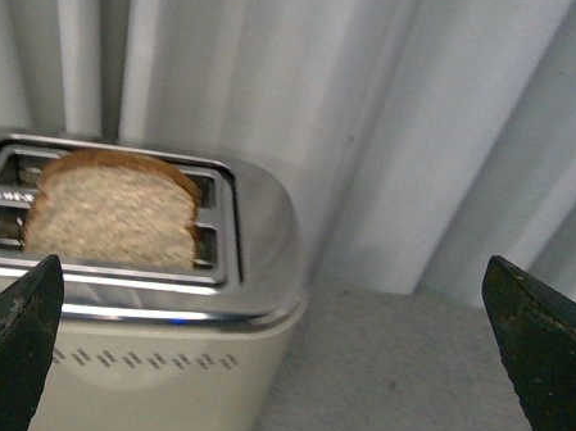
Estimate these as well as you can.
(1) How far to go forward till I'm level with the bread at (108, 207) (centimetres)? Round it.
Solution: 16
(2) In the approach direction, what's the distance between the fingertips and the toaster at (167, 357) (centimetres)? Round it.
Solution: 11
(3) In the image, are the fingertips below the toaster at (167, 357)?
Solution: no
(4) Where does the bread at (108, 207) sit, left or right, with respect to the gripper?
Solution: left
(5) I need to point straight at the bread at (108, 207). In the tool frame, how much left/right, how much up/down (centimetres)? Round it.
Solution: 7 left, 10 down
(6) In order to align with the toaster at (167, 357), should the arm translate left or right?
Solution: left
